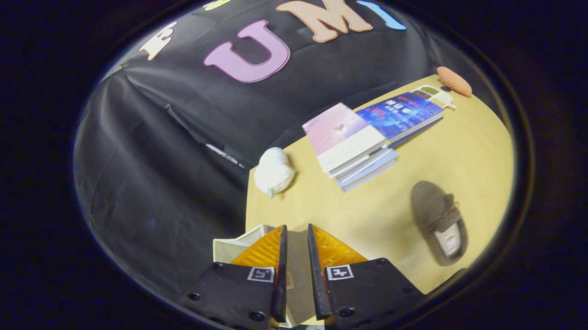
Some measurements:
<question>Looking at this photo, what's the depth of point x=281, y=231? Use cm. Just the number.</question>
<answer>12.8</answer>
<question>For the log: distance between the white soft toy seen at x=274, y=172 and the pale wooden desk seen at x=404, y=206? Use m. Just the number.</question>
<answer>0.369</answer>
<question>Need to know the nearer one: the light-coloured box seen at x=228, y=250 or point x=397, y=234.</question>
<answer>point x=397, y=234</answer>
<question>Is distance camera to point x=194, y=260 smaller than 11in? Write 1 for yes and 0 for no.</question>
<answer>0</answer>
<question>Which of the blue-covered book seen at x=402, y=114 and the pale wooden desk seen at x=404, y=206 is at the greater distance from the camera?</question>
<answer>blue-covered book</answer>
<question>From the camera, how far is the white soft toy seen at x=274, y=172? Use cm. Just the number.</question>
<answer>45.0</answer>
